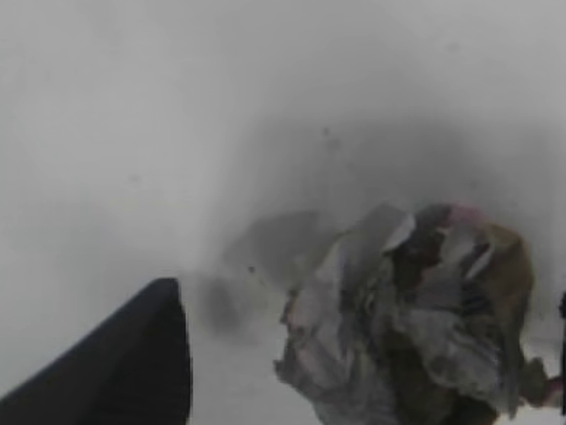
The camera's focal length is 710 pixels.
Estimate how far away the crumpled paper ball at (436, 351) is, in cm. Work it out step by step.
Physical size ≈ 3.9 cm
Edge pixels: (329, 248), (500, 414)
Size in pixels = √((500 - 329)² + (414 - 248)²) = 238 px
Depth = focal length × physical size / size in pixels = 710 × 3.9 / 238 = 11.6 cm
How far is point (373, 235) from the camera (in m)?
0.13
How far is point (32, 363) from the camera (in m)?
0.13
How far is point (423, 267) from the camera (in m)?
0.12
